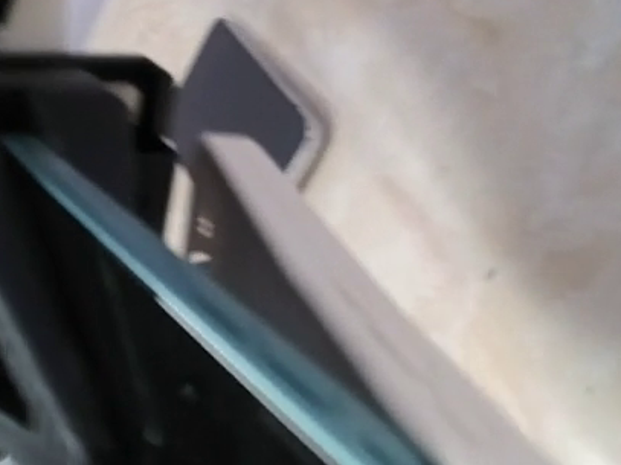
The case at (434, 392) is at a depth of 3.0 inches.
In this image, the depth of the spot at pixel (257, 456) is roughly 3.2 inches.
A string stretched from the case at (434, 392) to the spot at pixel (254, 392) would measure 0.7 inches.
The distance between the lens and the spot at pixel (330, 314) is 3.7 inches.
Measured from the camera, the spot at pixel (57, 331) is 4.6 inches away.
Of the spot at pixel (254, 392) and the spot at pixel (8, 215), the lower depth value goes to the spot at pixel (254, 392).
